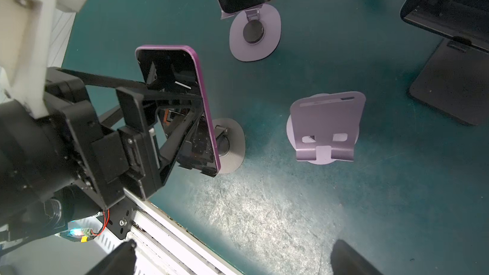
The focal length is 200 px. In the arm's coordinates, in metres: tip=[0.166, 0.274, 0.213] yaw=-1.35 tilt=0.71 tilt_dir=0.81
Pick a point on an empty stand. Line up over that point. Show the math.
Empty stand: pixel (325, 126)
Going straight down, the gripper lands at: (295, 191)
Offset right in the picture: about 0.041 m
Offset up in the picture: about 0.070 m
Picture right, in the arm's axes = (cos(yaw), sin(yaw)) = (cos(-1.35), sin(-1.35)) = (0.219, -0.976)
Picture up, in the arm's axes = (-sin(yaw), cos(yaw)) = (0.976, 0.219)
Move = offset right * picture right + offset up * picture up = 0.041 * (0.219, -0.976) + 0.070 * (0.976, 0.219) = (0.077, -0.025) m
New position = tip + move = (0.166, 0.274) + (0.077, -0.025) = (0.243, 0.249) m
Length of the move = sqrt(0.077^2 + (-0.025)^2) = 0.081 m
Lined up before the move (within 0.02 m)? 0.081 >= 0.02, so no
